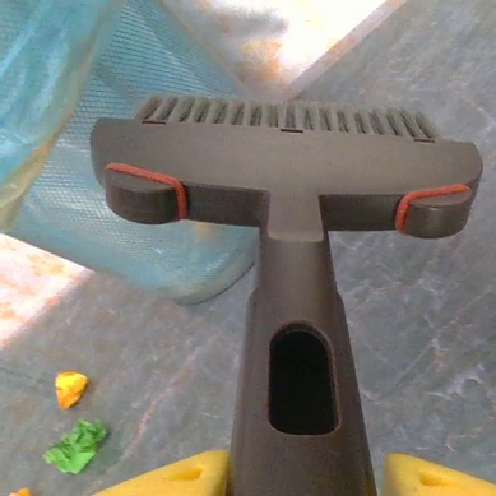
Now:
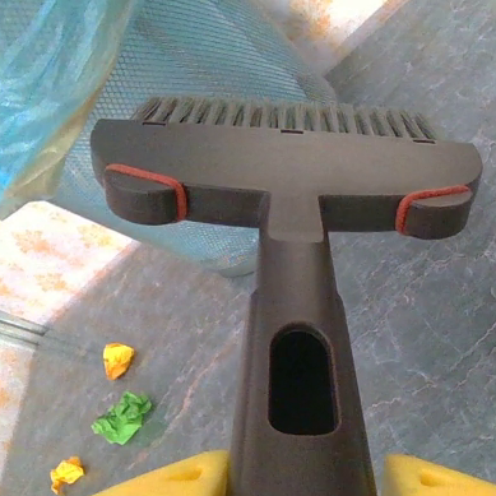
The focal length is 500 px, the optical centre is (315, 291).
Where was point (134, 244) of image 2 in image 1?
[86, 272]
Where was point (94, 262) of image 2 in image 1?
[46, 290]
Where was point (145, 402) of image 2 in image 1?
[100, 429]
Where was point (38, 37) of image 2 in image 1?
[2, 83]
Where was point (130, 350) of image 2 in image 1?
[84, 378]
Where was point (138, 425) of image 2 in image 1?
[92, 453]
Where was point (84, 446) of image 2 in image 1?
[35, 478]
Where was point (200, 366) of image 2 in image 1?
[156, 392]
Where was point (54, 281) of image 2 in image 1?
[2, 309]
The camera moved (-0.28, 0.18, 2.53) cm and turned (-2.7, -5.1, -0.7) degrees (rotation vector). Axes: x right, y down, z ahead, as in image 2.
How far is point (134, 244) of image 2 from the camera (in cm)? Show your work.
Same point in image 1: (86, 272)
Lens distortion: small
With the camera's turn undone = (86, 272) rotated by (2.7, 5.1, 0.7) degrees = (138, 247)
Shift in x = 138 - 134 = 4 px, too small to triangulate
Depth ≈ 70.3 cm
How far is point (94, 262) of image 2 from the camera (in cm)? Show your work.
Same point in image 1: (46, 290)
Lens distortion: small
With the camera's turn undone = (46, 290) rotated by (2.7, 5.1, 0.7) degrees = (101, 264)
Shift in x = 101 - 94 = 7 px, too small to triangulate
Depth ≈ 75.6 cm
